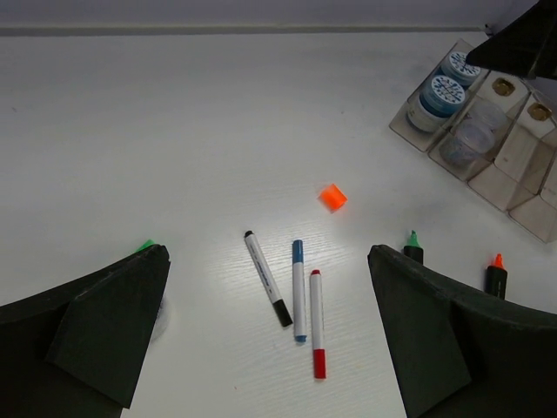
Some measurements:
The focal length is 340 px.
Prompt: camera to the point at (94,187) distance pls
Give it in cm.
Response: 41.2 centimetres or so.

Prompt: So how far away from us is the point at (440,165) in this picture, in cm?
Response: The camera is 55.4 centimetres from the point at (440,165).

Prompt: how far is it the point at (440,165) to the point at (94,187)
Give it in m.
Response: About 0.511 metres apart.

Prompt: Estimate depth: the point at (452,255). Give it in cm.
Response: 48.1 centimetres, roughly.

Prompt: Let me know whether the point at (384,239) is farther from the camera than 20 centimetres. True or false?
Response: True.

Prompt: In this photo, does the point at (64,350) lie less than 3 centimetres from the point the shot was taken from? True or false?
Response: False.

